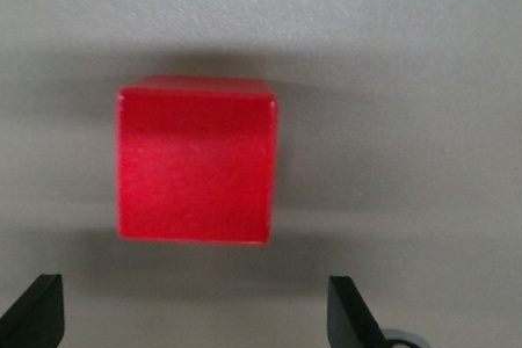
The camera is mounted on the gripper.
Operator: Find the depth of the red block. I need it in centimeters. Reply in plain English.
Robot: The red block sits about 13.8 cm away.
Operator: For pointing straight at the red block, is the needed shift up or down in the camera frame? Reply in plain English.
Robot: The gripper should go up.
